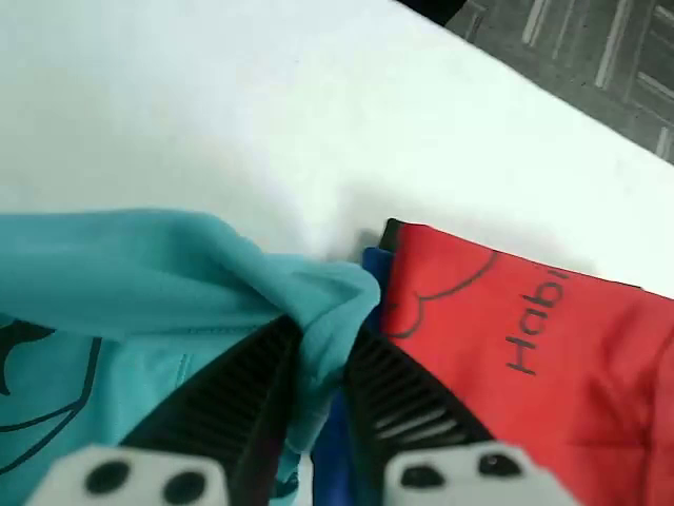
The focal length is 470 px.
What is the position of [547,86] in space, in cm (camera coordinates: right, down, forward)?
(52.5, -43.7, 125.2)

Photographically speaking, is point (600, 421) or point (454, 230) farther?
point (454, 230)

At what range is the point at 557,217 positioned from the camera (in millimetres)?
313

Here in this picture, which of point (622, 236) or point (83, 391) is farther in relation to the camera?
point (622, 236)

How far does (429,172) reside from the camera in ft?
0.964

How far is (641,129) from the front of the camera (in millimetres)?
1315

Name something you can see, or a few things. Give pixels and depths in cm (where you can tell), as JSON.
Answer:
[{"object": "teal shirt", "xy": [137, 273]}, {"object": "red shirt", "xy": [506, 337], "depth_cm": 22.5}]

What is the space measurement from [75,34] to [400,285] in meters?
0.216

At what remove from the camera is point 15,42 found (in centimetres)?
24.4

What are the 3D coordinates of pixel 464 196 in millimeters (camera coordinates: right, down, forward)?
(74, -36, 298)

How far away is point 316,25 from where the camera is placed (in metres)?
0.288

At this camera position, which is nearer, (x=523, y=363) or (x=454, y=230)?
(x=523, y=363)

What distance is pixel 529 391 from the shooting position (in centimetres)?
22.0

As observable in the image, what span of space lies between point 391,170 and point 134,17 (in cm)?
16.6

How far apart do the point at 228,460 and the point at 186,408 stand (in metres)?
0.017

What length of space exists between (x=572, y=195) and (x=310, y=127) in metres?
0.180

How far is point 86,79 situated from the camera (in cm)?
25.1

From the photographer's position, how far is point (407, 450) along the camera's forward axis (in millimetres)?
81
